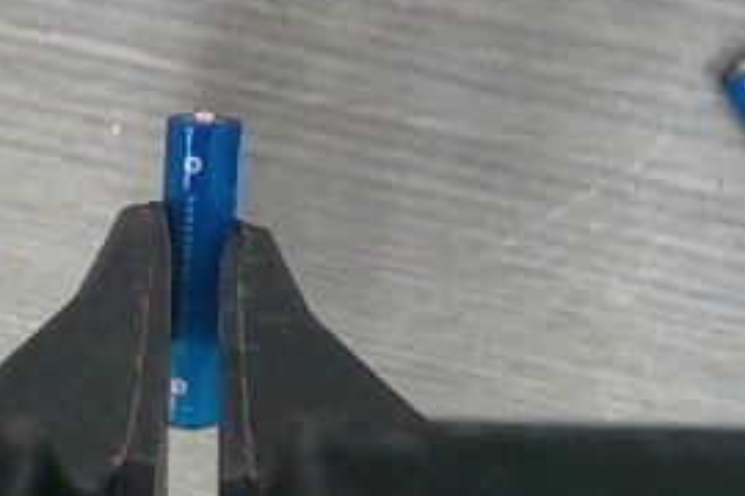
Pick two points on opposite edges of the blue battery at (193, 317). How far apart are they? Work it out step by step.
Real size ≈ 4.1 cm
Edges: (187, 429), (205, 112)
Apparent size = √((205 - 187)² + (429 - 112)²) = 318 px
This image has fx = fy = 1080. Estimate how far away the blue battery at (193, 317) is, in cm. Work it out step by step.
Distance from the camera = focal length · real size / apparent size = 1080 · 4.1 / 318 = 13.9 cm
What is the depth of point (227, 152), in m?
0.14
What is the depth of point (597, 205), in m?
0.18
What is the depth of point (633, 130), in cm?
18.2
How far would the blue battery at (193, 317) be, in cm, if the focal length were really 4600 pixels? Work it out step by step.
Distance from the camera = focal length · real size / apparent size = 4600 · 4.1 / 318 = 59.3 cm
